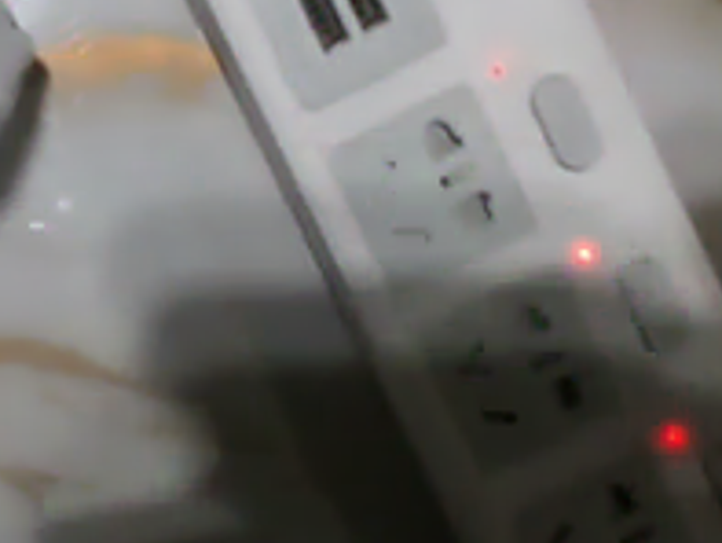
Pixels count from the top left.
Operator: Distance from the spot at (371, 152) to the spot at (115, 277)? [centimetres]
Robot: Estimated: 6.7 cm.
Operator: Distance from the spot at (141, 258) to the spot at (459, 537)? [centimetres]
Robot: Estimated: 9.1 cm.
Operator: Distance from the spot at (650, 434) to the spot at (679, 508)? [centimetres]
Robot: Estimated: 1.7 cm.
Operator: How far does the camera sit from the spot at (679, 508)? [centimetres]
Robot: The spot at (679, 508) sits about 36.1 cm away.
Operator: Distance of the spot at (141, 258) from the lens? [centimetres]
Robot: Around 36.8 cm.
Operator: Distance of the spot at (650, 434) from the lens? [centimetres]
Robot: I'd estimate 35.8 cm.
